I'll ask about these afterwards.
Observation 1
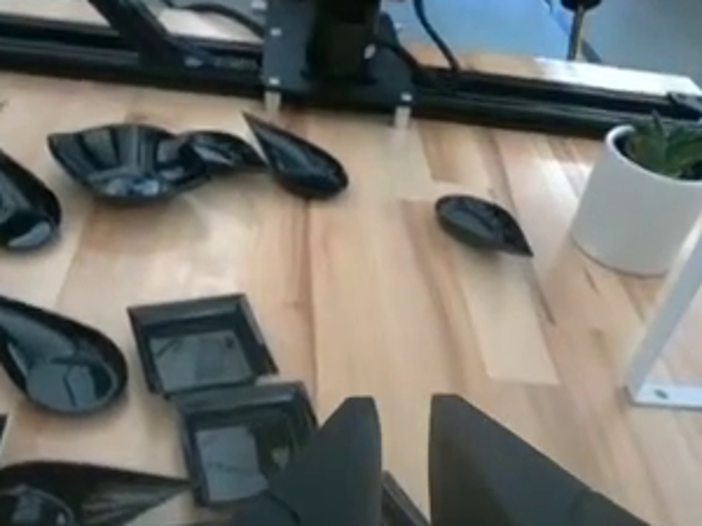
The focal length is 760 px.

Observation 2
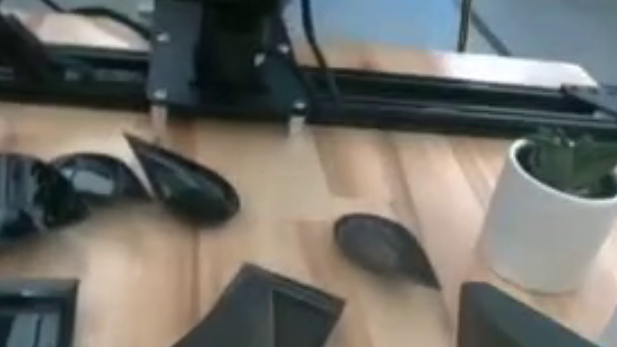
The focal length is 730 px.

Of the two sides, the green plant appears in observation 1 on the right.
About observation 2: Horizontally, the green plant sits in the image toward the right.
